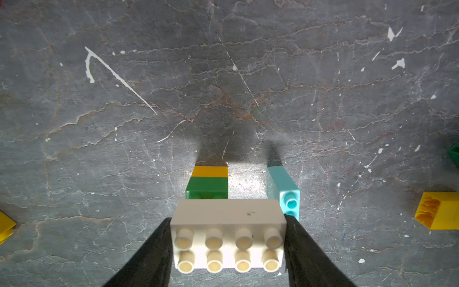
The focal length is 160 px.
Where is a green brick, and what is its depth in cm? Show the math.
Location: (208, 189)
Edge pixels: (186, 187), (227, 187)
Size in pixels = 227 - 186 = 41 px
Real size ~ 3.1 cm
Distance = focal length * real size / size in pixels = 160 * 3.1 / 41 = 12.1 cm
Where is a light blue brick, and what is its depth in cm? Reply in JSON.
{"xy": [285, 191], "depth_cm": 11.9}
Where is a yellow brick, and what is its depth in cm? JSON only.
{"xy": [210, 171], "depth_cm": 14.3}
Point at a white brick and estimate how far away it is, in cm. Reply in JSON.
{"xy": [228, 231], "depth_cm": 8.5}
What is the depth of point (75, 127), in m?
0.14
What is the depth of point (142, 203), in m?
0.16
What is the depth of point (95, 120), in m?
0.14
